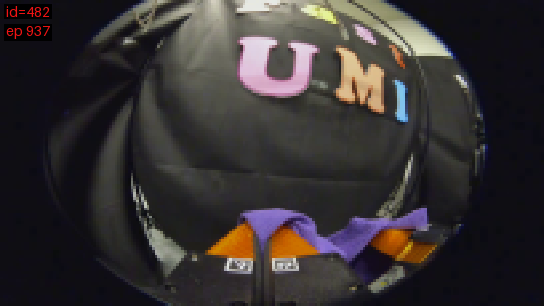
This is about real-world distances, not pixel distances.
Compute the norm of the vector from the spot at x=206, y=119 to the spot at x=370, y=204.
Somewhere around 80.3 cm.
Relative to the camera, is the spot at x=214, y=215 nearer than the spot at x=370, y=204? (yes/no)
Yes
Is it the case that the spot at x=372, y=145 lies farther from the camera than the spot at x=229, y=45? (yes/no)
Yes
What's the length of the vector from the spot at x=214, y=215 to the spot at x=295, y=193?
Straight line: 29.5 cm.
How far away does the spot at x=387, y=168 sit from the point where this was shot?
About 54.1 cm from the camera.
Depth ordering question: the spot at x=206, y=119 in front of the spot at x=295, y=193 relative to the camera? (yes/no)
Yes
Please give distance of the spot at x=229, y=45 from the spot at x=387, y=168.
approx 86.2 cm
